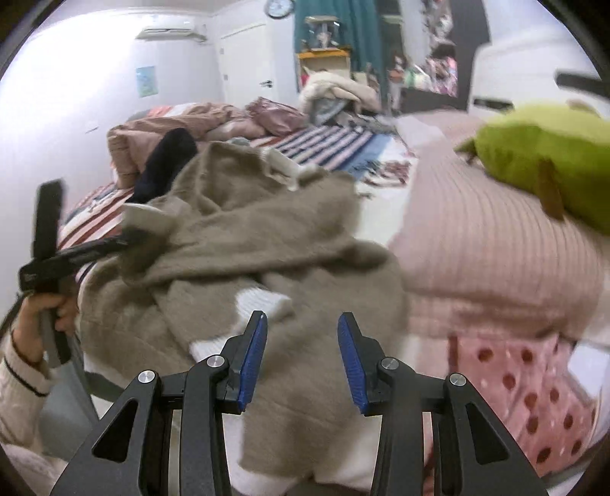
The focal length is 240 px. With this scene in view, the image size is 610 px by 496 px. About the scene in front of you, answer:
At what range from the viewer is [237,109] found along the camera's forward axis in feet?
3.810

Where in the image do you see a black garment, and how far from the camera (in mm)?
(168, 160), 458 mm

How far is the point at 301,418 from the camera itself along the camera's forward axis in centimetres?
12.9

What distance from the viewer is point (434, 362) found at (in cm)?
16.9

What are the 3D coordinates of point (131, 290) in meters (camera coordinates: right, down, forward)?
(-0.232, 0.043, 0.261)

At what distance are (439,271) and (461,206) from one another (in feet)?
0.335

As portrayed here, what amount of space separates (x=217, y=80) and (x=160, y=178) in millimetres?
3632

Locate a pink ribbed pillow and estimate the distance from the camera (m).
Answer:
(496, 248), 0.167 m

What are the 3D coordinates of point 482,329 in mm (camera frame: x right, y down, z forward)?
(178, 69, 171)

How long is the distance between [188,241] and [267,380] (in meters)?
0.207

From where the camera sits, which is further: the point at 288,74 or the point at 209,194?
the point at 288,74

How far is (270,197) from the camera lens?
0.454m

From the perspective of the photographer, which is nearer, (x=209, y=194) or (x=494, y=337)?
(x=494, y=337)

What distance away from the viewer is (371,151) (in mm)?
739

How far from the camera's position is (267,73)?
255.9 cm

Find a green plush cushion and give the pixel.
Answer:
(545, 160)

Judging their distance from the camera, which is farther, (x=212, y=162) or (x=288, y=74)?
(x=288, y=74)

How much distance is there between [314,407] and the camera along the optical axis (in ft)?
0.436

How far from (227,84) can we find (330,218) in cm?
388.2

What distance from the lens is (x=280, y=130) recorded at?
1079mm
